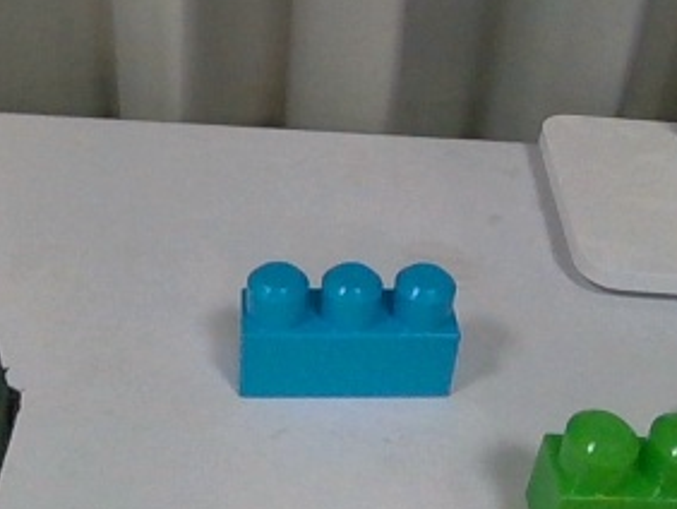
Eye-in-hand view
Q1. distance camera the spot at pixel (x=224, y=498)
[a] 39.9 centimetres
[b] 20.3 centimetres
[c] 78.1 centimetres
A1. [a]

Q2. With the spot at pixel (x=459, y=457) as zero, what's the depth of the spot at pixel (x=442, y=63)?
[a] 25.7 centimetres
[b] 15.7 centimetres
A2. [a]

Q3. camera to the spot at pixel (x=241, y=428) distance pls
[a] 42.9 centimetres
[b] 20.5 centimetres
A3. [a]

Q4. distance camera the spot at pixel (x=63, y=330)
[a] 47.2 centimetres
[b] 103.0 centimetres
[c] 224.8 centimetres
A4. [a]

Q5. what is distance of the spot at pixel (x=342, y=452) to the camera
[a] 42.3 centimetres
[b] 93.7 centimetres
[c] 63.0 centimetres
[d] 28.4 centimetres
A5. [a]

